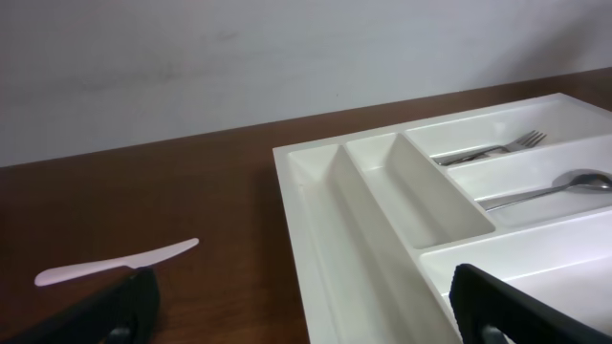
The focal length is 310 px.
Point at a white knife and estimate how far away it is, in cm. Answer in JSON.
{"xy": [55, 275], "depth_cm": 33.7}
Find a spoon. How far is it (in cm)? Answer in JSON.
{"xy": [594, 181], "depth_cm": 34.6}
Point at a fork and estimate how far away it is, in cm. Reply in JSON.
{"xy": [523, 139], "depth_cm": 45.1}
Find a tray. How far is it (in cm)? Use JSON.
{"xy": [389, 223], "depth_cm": 27.7}
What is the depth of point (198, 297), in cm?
29.6
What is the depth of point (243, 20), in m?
0.53
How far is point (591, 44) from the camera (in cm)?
61.9
